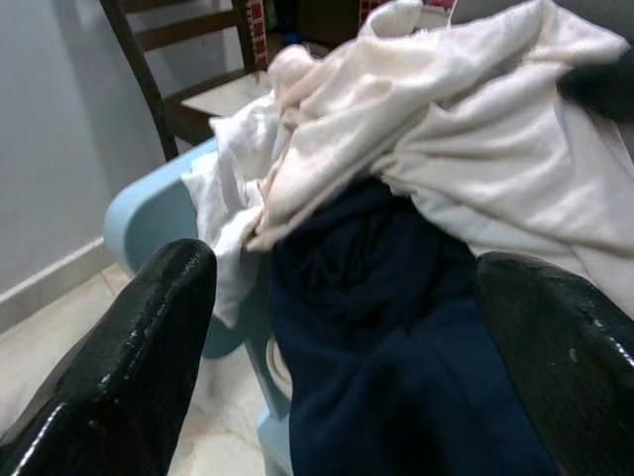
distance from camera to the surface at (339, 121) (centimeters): 23.6
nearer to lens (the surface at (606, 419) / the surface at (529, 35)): surface at (606, 419)
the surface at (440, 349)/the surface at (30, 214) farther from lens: surface at (30, 214)
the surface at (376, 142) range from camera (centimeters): 21.2
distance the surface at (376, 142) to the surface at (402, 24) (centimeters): 15.0
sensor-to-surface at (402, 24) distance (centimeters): 30.4
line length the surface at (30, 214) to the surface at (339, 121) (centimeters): 98.7
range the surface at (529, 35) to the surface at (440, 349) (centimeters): 18.2
